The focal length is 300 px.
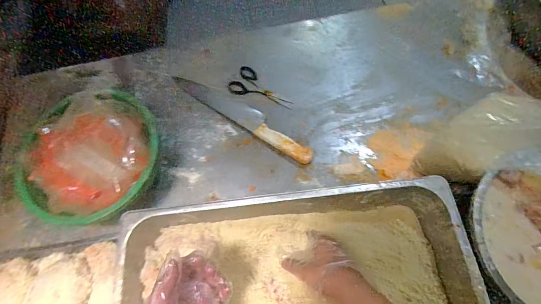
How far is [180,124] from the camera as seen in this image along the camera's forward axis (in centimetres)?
68.0

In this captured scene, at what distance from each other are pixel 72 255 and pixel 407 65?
0.839 metres

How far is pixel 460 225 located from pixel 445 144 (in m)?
0.152

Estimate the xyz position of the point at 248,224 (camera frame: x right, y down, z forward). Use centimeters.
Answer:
(-4.1, 13.3, 54.7)

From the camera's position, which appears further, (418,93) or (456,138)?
(418,93)

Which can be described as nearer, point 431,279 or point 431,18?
point 431,279

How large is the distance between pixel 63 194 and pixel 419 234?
663 mm

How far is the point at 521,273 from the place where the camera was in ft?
1.448

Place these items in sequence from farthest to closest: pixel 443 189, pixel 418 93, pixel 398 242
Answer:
pixel 418 93
pixel 398 242
pixel 443 189

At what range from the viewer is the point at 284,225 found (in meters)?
0.543

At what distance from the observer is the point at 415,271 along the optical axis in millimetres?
511

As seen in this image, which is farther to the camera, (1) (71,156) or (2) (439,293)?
(1) (71,156)

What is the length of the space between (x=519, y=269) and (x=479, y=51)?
1.691ft

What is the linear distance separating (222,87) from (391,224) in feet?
1.556

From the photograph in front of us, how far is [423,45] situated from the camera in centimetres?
74.0

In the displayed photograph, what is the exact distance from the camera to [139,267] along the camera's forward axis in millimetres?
516

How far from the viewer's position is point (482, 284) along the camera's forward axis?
0.423m

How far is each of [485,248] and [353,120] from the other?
0.336m

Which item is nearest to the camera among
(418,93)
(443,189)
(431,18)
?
(443,189)

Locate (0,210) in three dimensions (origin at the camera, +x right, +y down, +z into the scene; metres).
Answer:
(-0.600, 0.129, 0.661)

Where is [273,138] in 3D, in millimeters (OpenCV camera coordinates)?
(5, -29, 618)

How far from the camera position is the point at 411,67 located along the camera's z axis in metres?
0.714

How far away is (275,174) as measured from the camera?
626 millimetres
